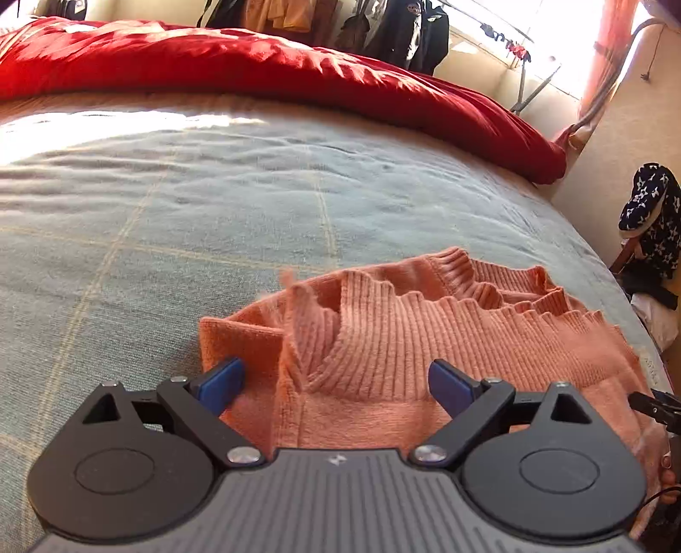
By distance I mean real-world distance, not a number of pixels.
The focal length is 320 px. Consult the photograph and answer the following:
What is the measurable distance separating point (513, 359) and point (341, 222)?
187mm

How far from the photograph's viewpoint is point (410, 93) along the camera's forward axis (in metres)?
0.562

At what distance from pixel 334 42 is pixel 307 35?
29.2cm

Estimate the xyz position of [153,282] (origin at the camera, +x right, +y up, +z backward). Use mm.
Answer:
(-114, 3, -174)

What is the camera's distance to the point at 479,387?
9.9cm

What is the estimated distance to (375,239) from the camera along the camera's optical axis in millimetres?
282

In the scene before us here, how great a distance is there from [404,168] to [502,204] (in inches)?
8.07

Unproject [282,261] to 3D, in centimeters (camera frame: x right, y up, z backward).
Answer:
(-3.9, 1.8, -22.4)

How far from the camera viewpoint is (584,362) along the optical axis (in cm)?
20.9

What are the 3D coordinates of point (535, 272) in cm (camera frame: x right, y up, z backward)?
(21.9, 1.7, -30.0)

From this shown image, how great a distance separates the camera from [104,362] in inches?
5.07

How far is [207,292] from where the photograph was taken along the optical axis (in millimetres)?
183

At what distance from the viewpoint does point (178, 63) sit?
400 mm

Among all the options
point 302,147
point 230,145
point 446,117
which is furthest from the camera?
point 446,117

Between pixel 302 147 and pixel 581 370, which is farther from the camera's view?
pixel 302 147

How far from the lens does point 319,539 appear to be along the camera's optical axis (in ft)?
0.129

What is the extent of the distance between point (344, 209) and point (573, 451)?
0.284m

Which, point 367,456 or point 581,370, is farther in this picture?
point 581,370

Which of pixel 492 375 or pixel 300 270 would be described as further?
pixel 300 270

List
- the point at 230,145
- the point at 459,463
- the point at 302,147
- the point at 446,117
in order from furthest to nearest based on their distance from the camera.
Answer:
the point at 446,117
the point at 302,147
the point at 230,145
the point at 459,463

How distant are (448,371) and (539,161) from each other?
3.014 ft

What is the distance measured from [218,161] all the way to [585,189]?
6.308ft

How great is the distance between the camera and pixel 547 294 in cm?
27.7
